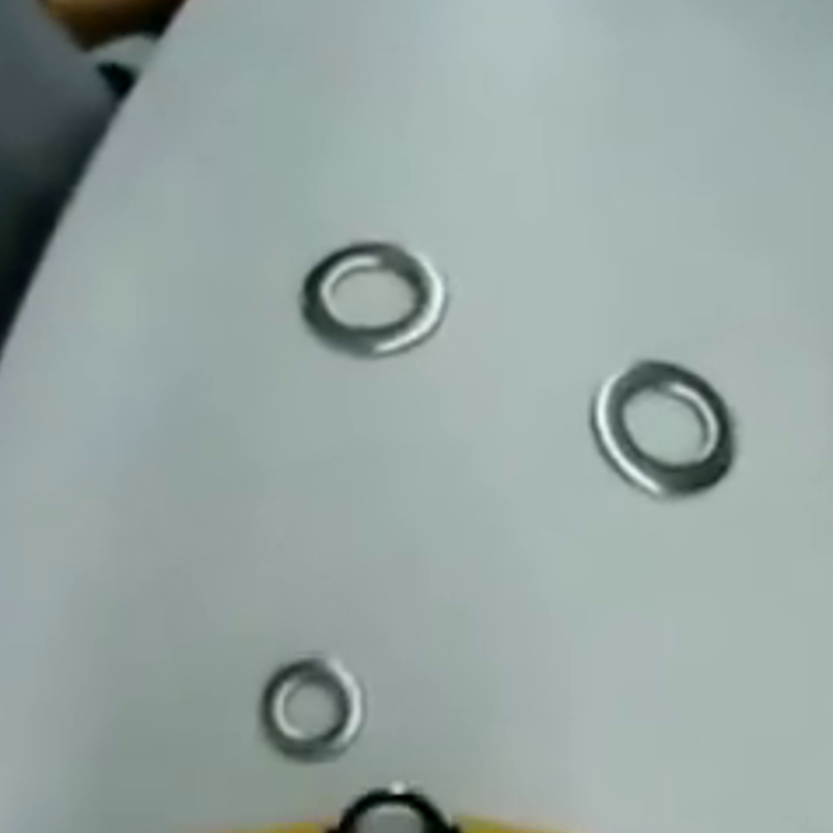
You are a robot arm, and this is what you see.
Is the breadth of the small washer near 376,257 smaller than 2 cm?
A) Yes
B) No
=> B
